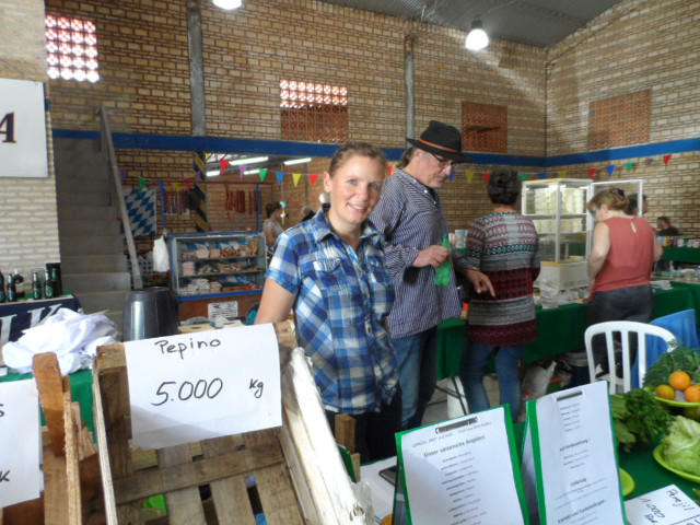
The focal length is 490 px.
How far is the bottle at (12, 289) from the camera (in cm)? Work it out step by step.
Endpoints: (10, 274), (11, 301)
Actual size ≈ 23.2 cm
Apparent size = √((11 - 10)² + (301 - 274)²) = 27 px
Depth = focal length × actual size / apparent size = 490 × 23.2 / 27 = 421.0 cm
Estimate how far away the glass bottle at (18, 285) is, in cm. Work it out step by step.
Endpoints: (16, 269), (22, 297)
Actual size ≈ 26.0 cm
Apparent size = √((22 - 16)² + (297 - 269)²) = 29 px
Depth = focal length × actual size / apparent size = 490 × 26.0 / 29 = 439.3 cm
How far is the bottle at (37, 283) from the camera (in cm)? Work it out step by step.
Endpoints: (35, 270), (38, 299)
Actual size ≈ 25.2 cm
Apparent size = √((38 - 35)² + (299 - 270)²) = 29 px
Depth = focal length × actual size / apparent size = 490 × 25.2 / 29 = 425.8 cm
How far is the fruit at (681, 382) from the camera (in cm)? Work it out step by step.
Endpoints: (668, 380), (692, 380)
Actual size ≈ 8.7 cm
Apparent size = 692 - 668 = 24 px
Depth = focal length × actual size / apparent size = 490 × 8.7 / 24 = 177.6 cm
